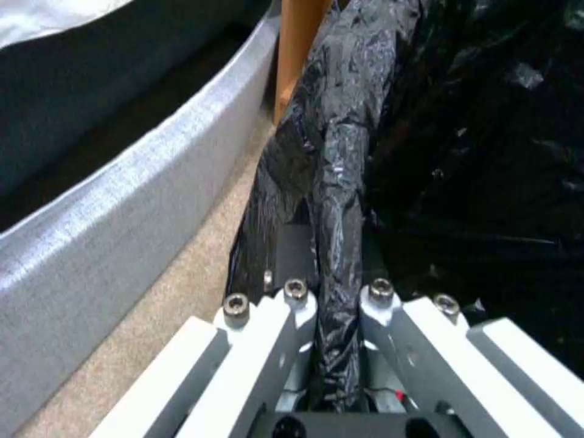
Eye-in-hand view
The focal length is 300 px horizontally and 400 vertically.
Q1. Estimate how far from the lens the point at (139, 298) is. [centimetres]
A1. 44.4 centimetres

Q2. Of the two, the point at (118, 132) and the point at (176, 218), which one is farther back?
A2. The point at (176, 218)

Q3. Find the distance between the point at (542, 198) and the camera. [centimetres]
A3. 18.8 centimetres

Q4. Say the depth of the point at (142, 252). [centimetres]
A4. 40.9 centimetres

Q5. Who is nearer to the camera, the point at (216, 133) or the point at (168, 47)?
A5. The point at (168, 47)

